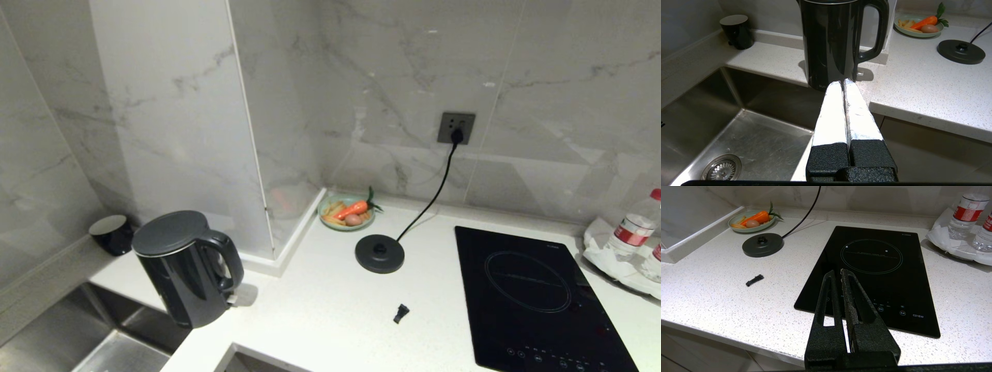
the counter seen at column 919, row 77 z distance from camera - 0.50 m
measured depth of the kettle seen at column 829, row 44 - 0.36 m
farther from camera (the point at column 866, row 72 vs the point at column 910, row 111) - The point at column 866, row 72
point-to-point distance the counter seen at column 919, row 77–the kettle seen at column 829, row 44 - 0.31 m
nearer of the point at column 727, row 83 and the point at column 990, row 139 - The point at column 990, row 139
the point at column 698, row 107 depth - 0.51 m
